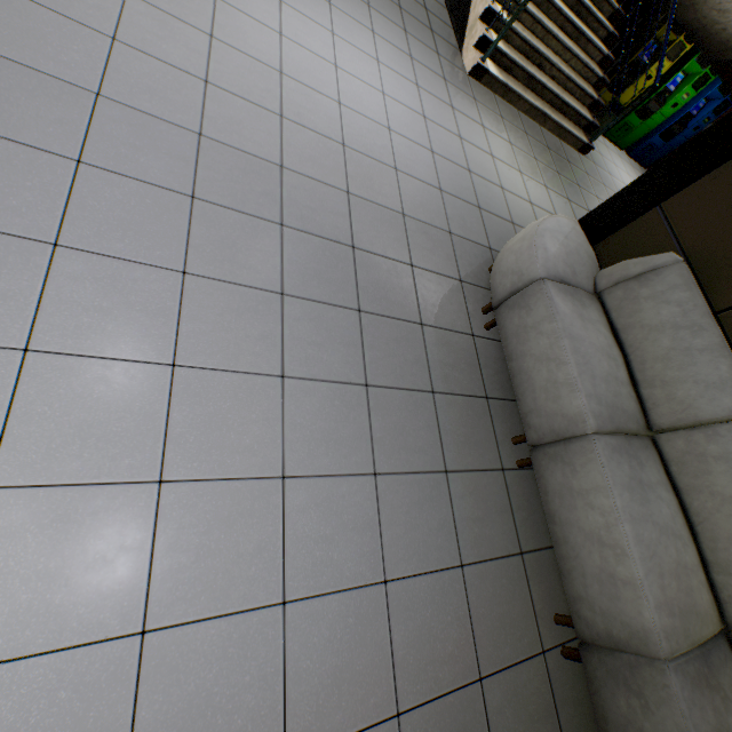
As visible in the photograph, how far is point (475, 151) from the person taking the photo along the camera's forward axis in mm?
4051

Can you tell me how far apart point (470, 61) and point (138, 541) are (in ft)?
20.2

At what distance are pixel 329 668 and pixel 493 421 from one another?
1.72 meters

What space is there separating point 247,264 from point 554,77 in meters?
6.17

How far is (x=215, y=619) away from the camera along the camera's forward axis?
54.4 inches

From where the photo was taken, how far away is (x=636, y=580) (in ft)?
5.99

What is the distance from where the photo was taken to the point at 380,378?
2.20 meters

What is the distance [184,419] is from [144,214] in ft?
3.51

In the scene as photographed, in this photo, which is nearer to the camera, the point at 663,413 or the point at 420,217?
the point at 663,413

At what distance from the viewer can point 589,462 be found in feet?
6.79

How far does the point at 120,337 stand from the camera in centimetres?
157

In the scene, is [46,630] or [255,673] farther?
[255,673]

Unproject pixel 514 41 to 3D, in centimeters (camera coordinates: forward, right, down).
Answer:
(500, 203, -443)

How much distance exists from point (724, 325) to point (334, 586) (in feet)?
9.17

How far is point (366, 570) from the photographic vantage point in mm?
1735

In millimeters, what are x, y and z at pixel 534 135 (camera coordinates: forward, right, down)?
(5250, 2420, -3306)

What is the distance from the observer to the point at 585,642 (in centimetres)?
202

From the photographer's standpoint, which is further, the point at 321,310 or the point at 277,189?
the point at 277,189

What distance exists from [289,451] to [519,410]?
5.31 feet

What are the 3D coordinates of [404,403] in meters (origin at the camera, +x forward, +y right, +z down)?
(2.23, 0.23, 0.23)

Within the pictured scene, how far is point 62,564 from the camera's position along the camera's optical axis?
123 cm

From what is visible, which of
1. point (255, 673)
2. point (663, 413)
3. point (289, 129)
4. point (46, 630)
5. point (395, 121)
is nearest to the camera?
point (46, 630)

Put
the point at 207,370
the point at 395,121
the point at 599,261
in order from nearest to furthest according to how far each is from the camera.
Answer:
1. the point at 207,370
2. the point at 599,261
3. the point at 395,121
